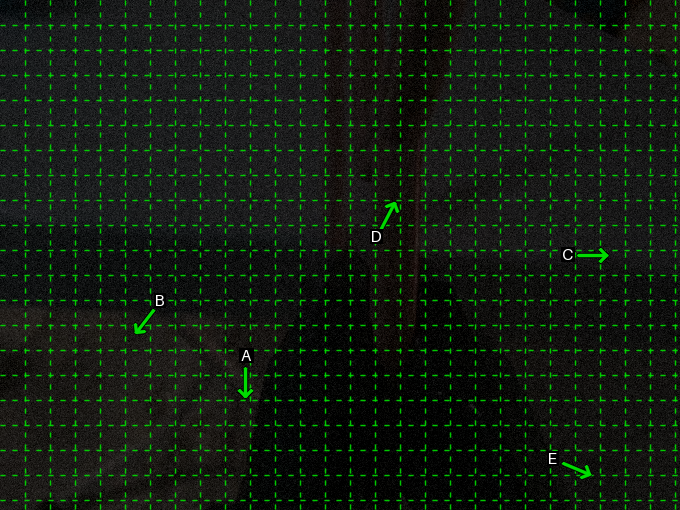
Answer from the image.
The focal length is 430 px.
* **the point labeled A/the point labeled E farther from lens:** the point labeled E
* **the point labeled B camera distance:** 954 mm
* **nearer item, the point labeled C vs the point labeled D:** the point labeled D
